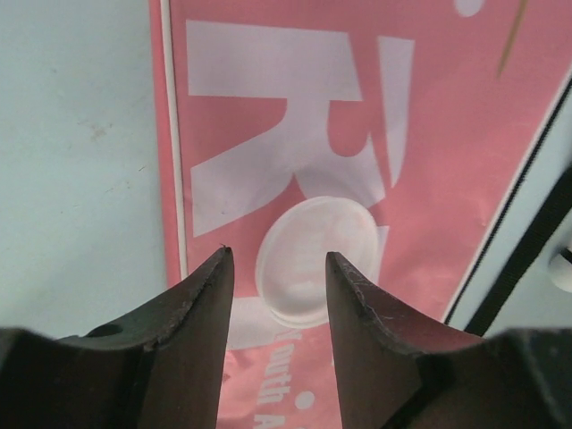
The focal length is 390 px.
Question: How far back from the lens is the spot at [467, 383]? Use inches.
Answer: 1.8 in

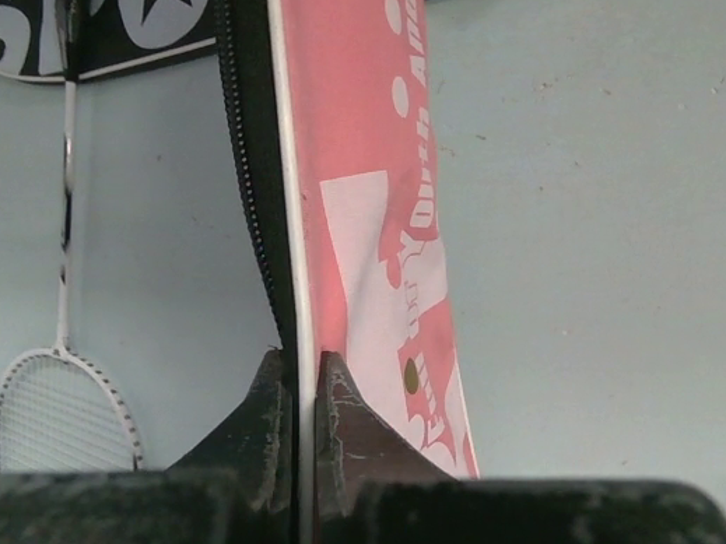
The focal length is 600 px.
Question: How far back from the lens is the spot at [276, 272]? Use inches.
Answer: 4.4 in

